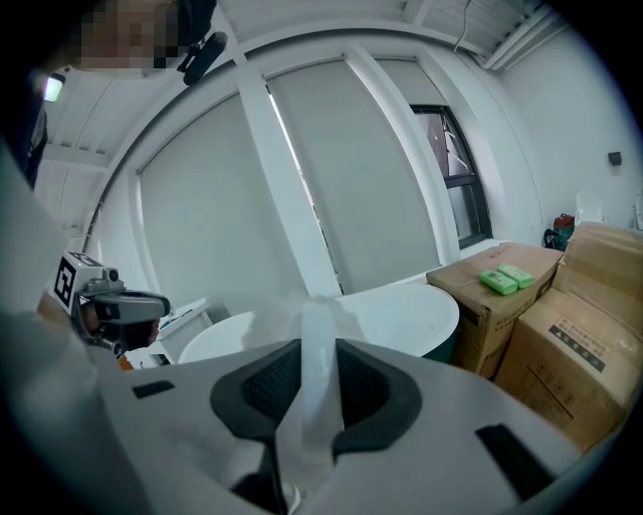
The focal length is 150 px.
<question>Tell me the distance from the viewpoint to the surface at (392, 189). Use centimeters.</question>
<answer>Estimated at 98.8 cm.</answer>
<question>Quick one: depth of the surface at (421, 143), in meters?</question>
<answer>That's 0.754 m.</answer>
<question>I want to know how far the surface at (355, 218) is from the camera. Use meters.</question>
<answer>I'd say 1.028 m.</answer>
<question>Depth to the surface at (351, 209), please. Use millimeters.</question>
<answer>About 1019 mm from the camera.</answer>
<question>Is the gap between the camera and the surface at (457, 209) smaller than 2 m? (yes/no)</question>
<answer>Yes.</answer>
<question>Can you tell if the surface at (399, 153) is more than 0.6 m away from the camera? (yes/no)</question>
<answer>Yes.</answer>
